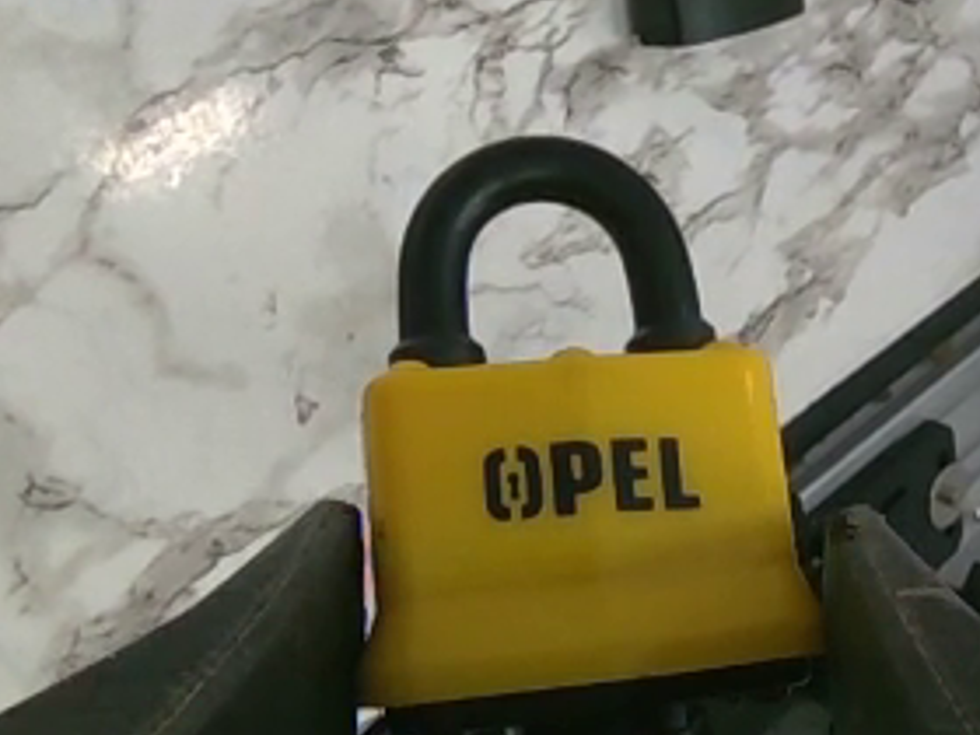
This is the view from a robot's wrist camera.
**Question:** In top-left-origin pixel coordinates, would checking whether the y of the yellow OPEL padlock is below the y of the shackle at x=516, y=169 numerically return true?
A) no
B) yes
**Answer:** A) no

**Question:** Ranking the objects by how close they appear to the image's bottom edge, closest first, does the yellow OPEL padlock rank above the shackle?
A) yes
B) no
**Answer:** A) yes

